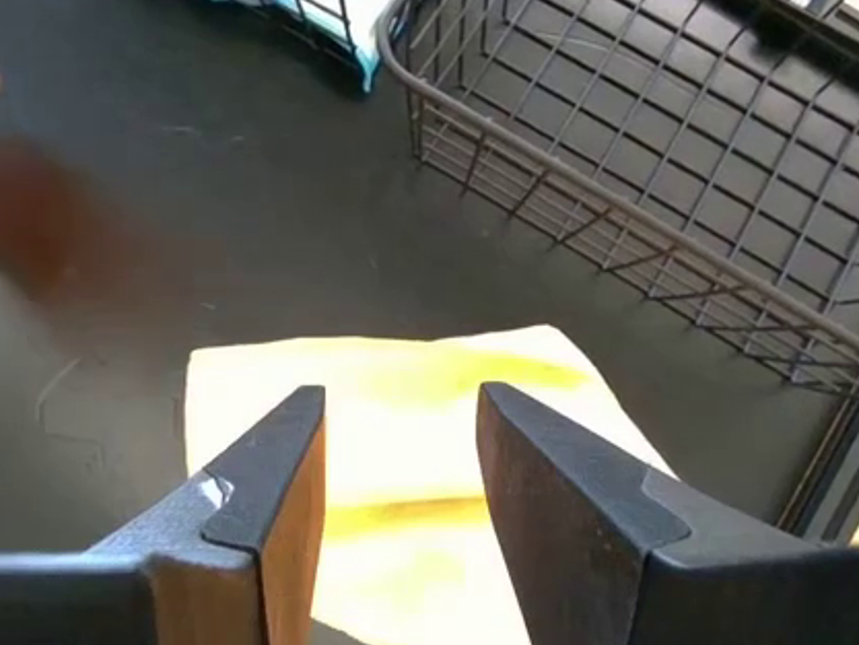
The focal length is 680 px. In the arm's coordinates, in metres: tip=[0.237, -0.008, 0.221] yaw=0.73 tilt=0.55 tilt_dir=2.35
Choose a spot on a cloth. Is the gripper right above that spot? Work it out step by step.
Cloth: pixel (390, 456)
Where the gripper would land: (388, 430)
Error right in the image ≈ 0.001 m
Error up in the image ≈ -0.013 m
Image right, in the arm's axes = (cos(yaw), sin(yaw)) = (cos(0.73), sin(0.73)) = (0.745, 0.667)
Image up, in the arm's axes = (-sin(yaw), cos(yaw)) = (-0.667, 0.745)
Move = error right × image right + error up × image up = 0.001 × (0.745, 0.667) + (-0.013) × (-0.667, 0.745) = (0.009, -0.009) m
New position = tip + move = (0.237, -0.008) + (0.009, -0.009) = (0.246, -0.017) m
Distance to move = √(0.009² + (-0.009)²) = 0.013 m
Lined up (within 0.02 m)? 0.013 < 0.02, so yes
